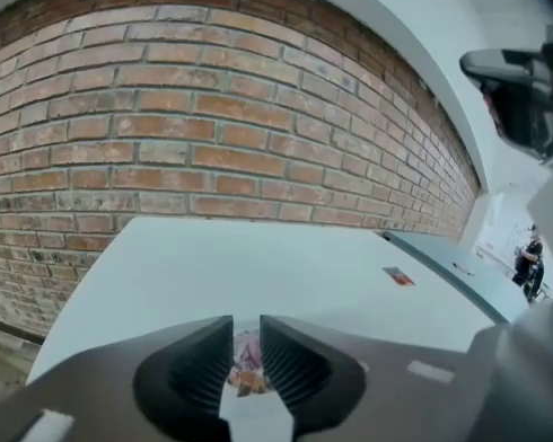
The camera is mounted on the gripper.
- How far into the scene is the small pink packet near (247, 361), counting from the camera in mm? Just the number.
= 119
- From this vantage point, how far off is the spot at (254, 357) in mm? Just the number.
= 122
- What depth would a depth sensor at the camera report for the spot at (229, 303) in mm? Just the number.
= 177
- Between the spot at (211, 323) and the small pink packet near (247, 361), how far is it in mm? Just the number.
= 75
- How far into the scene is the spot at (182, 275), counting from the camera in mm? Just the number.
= 197
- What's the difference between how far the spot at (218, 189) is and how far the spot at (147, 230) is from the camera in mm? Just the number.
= 105
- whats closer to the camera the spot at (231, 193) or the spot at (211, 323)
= spot at (211, 323)
